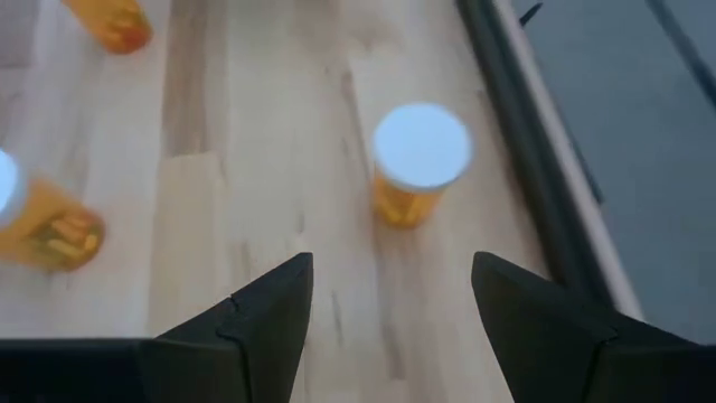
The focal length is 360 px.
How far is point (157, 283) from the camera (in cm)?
19.9
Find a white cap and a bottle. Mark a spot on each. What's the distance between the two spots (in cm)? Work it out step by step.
White cap: pixel (421, 138), depth ≈ 16.7 cm
Bottle: pixel (50, 227), depth ≈ 17.5 cm
Difference in the image plane ≈ 18.3 cm
Depth difference = 17.5 - 16.7 = 0.8 cm
Distance = √(difference in the image plane² + depth difference²) = √(18.3² + 0.8²) = 18.3 cm
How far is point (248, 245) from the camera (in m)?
0.210
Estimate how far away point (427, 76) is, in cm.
26.7
